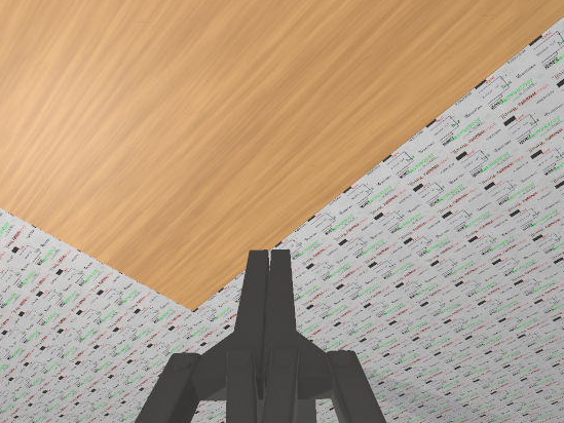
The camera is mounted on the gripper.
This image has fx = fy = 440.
Farther one, the surface at (154, 131) or the surface at (518, 54)?
surface at (518, 54)
camera-to-surface at (496, 420) minus camera-to-surface at (94, 253) (mm)? A rough figure will do. Just the number.
1589
Which is closest to the camera between the surface at (367, 362) and the surface at (140, 152)?
surface at (140, 152)
Range to the surface at (498, 98) (mm)? A rough figure will do. Just the number.
1133
